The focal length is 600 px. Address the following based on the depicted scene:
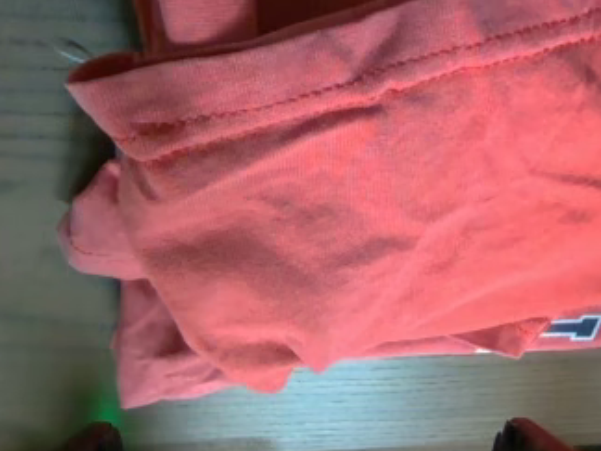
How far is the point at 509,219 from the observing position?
0.564 ft

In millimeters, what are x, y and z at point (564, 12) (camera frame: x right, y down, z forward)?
(62, -50, 141)

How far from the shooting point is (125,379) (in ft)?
0.69

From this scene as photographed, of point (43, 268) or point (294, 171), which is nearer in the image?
point (294, 171)

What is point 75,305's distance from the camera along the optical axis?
22.8 centimetres

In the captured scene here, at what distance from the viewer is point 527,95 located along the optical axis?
148 mm

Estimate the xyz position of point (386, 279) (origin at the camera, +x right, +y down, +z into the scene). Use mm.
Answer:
(25, 15, 172)

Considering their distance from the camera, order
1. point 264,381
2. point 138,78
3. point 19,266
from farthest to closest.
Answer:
point 19,266, point 264,381, point 138,78

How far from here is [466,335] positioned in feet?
0.74

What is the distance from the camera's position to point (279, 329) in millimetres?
176

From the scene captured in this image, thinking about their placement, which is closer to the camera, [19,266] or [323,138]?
[323,138]

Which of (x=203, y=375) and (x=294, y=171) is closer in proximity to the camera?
(x=294, y=171)

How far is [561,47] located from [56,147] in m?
0.14

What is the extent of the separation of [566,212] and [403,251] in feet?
0.17

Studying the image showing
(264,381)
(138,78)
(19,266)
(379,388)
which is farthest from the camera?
(379,388)

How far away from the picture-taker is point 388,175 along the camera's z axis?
0.501 ft

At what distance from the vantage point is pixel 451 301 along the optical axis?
0.19 metres

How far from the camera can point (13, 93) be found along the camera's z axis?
0.559 feet

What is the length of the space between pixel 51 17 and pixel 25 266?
94mm

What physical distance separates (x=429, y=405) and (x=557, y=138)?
17.5 cm

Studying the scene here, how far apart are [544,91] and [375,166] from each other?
0.05m

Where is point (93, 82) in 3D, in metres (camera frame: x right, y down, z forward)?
(-0.044, -0.031, 0.131)

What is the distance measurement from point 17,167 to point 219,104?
0.09m
